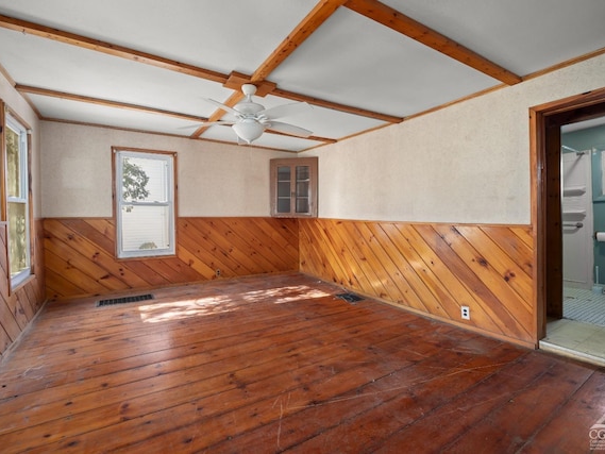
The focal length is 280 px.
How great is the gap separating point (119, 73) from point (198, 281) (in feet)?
10.6

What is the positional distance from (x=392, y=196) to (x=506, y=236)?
1.38 m

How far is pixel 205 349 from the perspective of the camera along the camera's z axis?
2441 millimetres

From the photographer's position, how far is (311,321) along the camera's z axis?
315 cm

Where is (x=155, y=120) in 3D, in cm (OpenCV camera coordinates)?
(-198, -143, 371)

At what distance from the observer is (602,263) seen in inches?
171

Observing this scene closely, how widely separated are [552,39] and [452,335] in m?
2.52

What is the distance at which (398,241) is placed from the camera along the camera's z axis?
3.74m

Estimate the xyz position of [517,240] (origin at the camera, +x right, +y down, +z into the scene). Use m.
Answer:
(1.95, 0.13, 2.70)

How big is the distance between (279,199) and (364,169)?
174 cm

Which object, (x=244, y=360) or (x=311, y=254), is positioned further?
(x=311, y=254)

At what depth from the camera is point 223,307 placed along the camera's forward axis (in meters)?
3.55

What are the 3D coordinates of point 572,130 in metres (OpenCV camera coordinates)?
(4.16, -1.50, 4.63)

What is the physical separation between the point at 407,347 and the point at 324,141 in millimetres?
3408

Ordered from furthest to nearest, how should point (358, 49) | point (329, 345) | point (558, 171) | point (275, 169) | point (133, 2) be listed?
point (275, 169)
point (558, 171)
point (329, 345)
point (358, 49)
point (133, 2)

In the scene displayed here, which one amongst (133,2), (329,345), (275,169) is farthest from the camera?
(275,169)

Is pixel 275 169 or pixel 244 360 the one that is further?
pixel 275 169

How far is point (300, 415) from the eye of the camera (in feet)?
5.46

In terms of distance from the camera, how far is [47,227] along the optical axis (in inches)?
142

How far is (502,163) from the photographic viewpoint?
9.17 feet

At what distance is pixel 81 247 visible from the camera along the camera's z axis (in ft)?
12.5

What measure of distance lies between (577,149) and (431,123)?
298 centimetres

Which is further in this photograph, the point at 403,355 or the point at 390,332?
the point at 390,332
